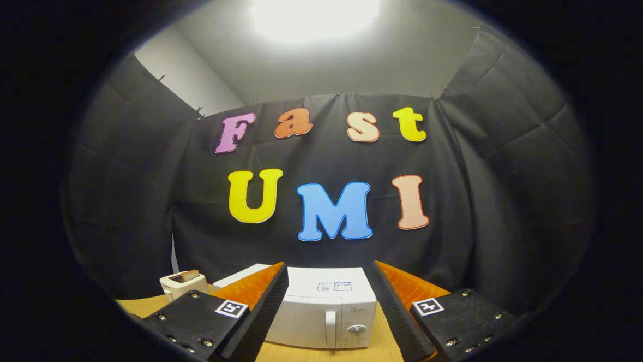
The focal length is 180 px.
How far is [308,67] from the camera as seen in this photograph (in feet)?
6.24

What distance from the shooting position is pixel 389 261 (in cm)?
68.5

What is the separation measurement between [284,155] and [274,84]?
1987 millimetres

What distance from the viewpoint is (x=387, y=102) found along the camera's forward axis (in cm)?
100.2

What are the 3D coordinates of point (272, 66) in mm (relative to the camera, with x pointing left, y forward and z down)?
(669, 1862, -1769)

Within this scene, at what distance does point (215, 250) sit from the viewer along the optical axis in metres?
0.77

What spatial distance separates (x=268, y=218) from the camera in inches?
32.28

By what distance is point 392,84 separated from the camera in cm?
199.4

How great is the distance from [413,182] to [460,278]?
0.60 metres

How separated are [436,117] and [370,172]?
0.61m

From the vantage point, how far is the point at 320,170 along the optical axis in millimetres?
875

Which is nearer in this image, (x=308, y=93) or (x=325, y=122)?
(x=325, y=122)

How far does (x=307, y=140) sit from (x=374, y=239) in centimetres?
67.4

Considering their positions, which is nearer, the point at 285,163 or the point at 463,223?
the point at 463,223

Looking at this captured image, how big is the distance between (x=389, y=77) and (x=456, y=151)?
185.7cm

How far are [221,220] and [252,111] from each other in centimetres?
85.9

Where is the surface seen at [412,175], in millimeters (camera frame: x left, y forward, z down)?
(-443, 800, -37)

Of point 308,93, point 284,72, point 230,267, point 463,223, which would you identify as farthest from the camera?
point 308,93

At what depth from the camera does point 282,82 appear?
215.8cm

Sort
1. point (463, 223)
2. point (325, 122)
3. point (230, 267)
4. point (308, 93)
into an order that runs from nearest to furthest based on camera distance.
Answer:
point (463, 223)
point (230, 267)
point (325, 122)
point (308, 93)

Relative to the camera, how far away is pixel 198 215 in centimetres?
84.4

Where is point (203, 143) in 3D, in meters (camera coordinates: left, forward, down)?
(0.847, 1.052, -0.325)

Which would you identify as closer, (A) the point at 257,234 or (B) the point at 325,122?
(A) the point at 257,234
